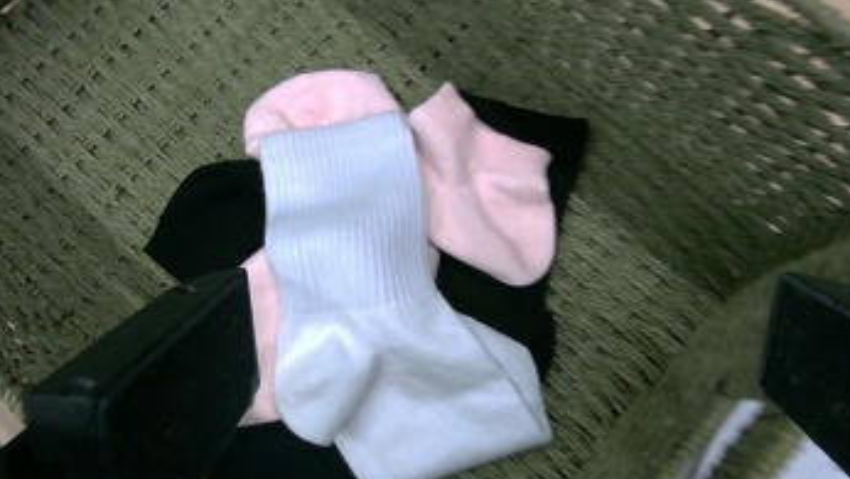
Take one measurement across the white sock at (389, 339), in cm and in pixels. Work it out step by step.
Physical span ≈ 16.6 cm
Edges: (314, 127), (438, 477)
Span in the image = √((438 − 314)² + (477 − 127)²) = 371 px
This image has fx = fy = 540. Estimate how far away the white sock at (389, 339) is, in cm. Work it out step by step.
Distance = focal length × physical span ÷ span in the image = 540 × 16.6 ÷ 371 = 24.2 cm
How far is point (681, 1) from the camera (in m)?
0.178
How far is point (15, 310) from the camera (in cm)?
23.2
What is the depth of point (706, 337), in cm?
22.9
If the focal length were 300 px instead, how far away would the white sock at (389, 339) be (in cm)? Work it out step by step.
Distance = focal length × physical span ÷ span in the image = 300 × 16.6 ÷ 371 = 13.4 cm
